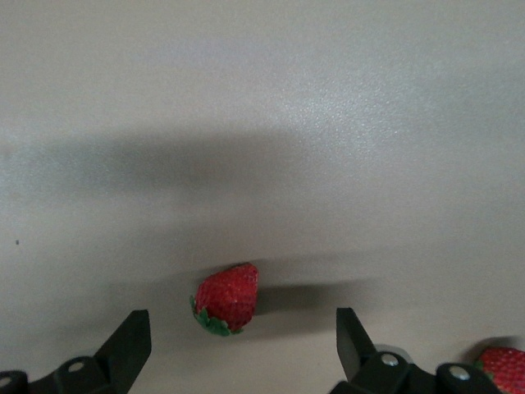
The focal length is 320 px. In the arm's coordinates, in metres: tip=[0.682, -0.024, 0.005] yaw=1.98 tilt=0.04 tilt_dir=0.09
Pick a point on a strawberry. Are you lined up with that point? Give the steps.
Strawberry: pixel (226, 298)
Spot straight below the gripper: (243, 313)
Gap right in the image ~ -0.008 m
Gap up in the image ~ 0.012 m
Image right, in the arm's axes = (cos(yaw), sin(yaw)) = (cos(1.98), sin(1.98)) = (-0.398, 0.917)
Image up, in the arm's axes = (-sin(yaw), cos(yaw)) = (-0.917, -0.398)
Move = gap right * image right + gap up * image up = -0.008 * (-0.398, 0.917) + 0.012 * (-0.917, -0.398) = (-0.008, -0.012) m
New position = tip + move = (0.682, -0.024) + (-0.008, -0.012) = (0.674, -0.036) m
Distance to move = sqrt((-0.008)**2 + (-0.012)**2) = 0.014 m
Lined up (within 0.02 m)? 0.014 < 0.02, so yes
